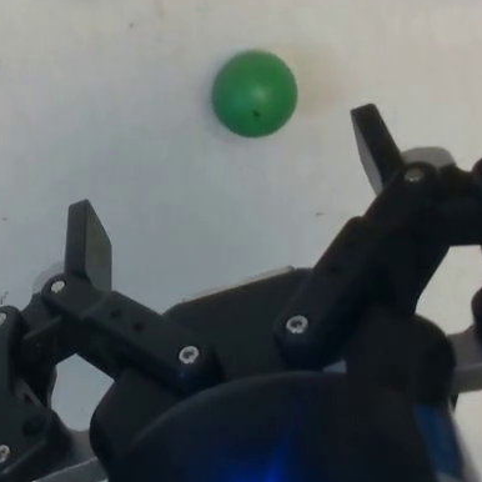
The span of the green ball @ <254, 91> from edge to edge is 0.044 meters.
